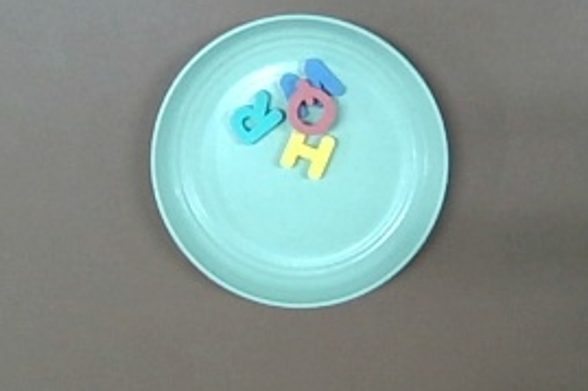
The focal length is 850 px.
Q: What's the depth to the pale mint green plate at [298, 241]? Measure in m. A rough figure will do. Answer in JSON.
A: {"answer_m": 0.60}
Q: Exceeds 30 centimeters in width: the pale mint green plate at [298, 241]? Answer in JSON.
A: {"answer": false}
